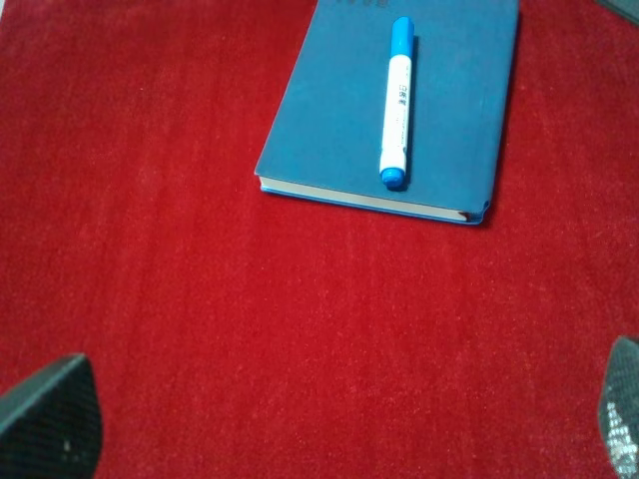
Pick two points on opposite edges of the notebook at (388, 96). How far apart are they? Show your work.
Real span ≈ 15.4 cm
Edge pixels: (288, 82), (503, 113)
Apparent span = √((503 - 288)² + (113 - 82)²) = 217 px
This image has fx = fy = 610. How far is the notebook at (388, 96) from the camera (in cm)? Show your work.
Depth = focal length × real span / apparent span = 610 × 15.4 / 217 = 43.3 cm
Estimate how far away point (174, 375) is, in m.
0.36
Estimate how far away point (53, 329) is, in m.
0.38
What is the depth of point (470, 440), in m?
0.33
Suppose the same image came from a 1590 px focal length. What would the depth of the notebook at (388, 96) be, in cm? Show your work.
Depth = focal length × real span / apparent span = 1590 × 15.4 / 217 = 112.8 cm
